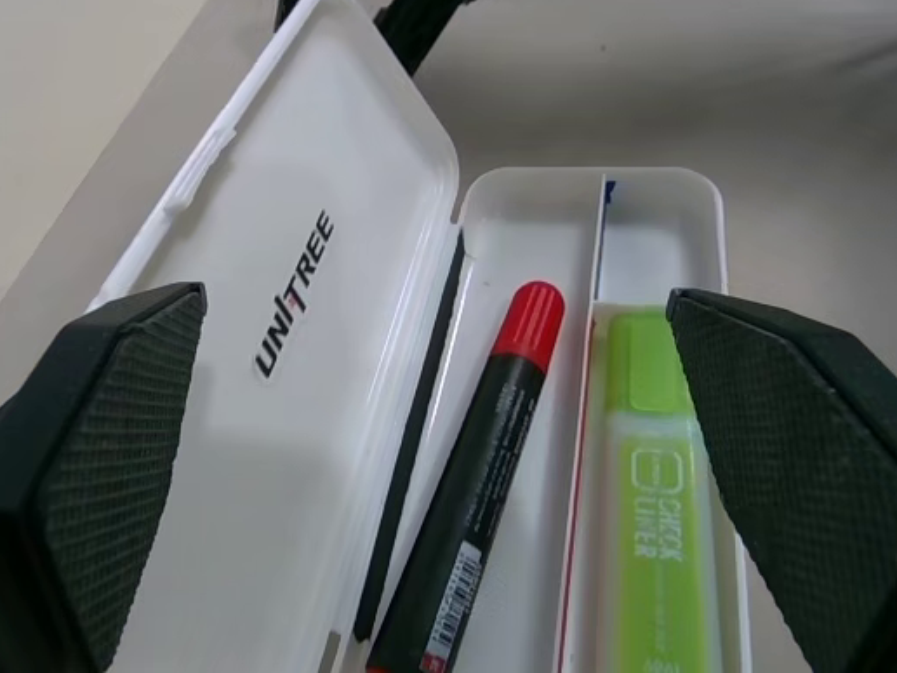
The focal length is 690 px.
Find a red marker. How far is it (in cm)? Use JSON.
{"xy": [419, 637], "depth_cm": 15.5}
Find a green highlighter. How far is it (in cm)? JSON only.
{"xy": [659, 611], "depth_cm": 15.1}
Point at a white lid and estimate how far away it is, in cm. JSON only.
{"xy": [318, 213], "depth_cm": 18.4}
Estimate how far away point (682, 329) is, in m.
0.100
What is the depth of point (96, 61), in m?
0.389
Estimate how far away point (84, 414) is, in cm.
6.3
